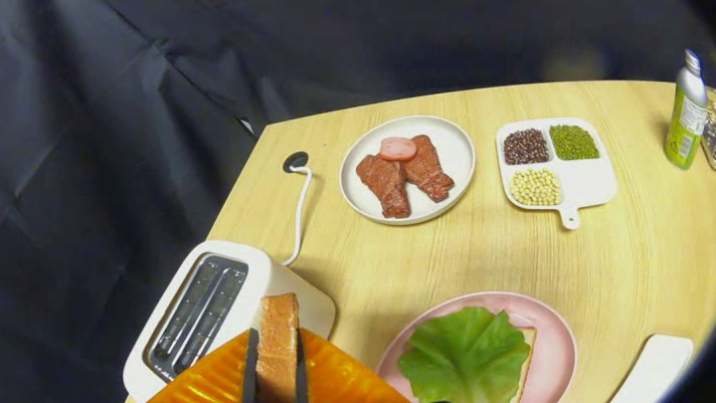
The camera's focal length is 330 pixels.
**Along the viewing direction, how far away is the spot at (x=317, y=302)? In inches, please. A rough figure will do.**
about 13 in

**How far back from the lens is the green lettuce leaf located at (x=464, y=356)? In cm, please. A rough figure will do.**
about 27 cm

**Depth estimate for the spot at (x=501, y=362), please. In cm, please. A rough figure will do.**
about 25 cm

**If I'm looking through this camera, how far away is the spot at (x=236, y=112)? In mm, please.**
about 942 mm

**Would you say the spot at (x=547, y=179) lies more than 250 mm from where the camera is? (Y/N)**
Y

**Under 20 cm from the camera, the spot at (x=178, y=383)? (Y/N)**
Y

